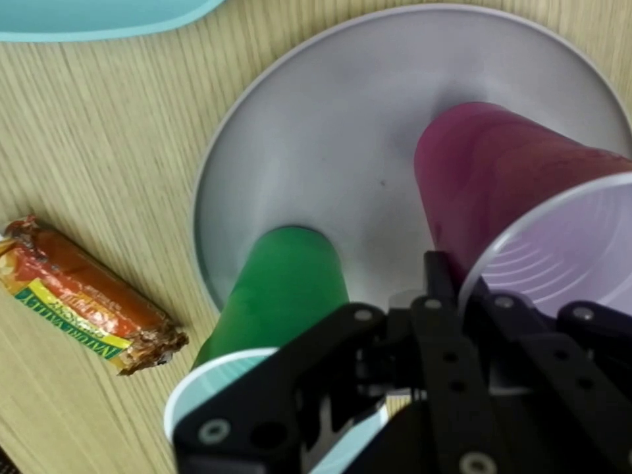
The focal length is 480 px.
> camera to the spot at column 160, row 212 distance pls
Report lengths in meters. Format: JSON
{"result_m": 0.293}
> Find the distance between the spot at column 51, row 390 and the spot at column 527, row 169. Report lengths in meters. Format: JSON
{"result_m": 0.370}
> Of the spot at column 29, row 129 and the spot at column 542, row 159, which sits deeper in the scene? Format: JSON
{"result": "spot at column 29, row 129"}
